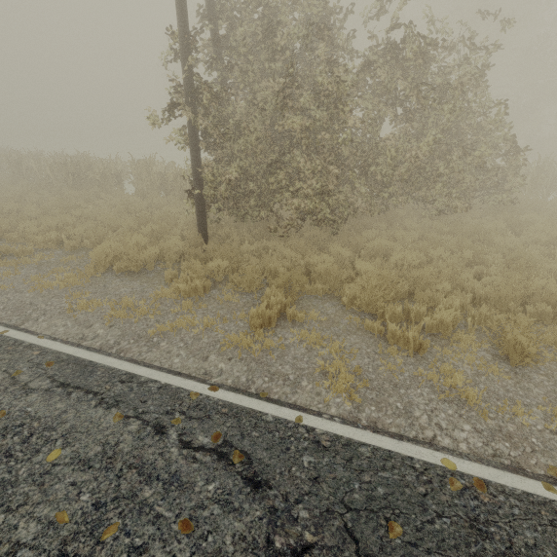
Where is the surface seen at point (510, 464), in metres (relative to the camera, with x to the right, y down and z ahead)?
(2.52, 2.03, 3.44)

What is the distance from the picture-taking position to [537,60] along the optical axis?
1009 inches

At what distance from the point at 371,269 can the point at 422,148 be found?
3725 millimetres

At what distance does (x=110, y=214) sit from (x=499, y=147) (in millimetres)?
13812

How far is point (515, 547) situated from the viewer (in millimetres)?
2656

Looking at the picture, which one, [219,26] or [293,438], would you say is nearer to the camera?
[293,438]

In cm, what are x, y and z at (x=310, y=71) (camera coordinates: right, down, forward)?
(83, -546, 822)

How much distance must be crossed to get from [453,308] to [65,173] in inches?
717

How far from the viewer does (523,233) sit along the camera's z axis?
9528 mm

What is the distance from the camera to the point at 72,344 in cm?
515

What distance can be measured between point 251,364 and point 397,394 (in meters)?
2.15

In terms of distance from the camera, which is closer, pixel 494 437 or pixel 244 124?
pixel 494 437

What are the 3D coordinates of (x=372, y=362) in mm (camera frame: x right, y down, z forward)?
(1469, 1317, 4903)

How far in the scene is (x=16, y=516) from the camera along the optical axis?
2.80 meters

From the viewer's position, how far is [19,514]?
281cm

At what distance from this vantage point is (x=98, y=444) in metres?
3.45

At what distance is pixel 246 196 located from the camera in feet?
30.7

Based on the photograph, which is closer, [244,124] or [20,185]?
[244,124]

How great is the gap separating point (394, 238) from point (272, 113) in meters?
5.21

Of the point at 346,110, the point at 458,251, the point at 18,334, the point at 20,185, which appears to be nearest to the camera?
the point at 18,334

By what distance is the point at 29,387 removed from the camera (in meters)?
4.21

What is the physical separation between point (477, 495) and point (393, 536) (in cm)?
100

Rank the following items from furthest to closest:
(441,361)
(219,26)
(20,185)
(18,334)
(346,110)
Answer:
(20,185), (219,26), (346,110), (18,334), (441,361)
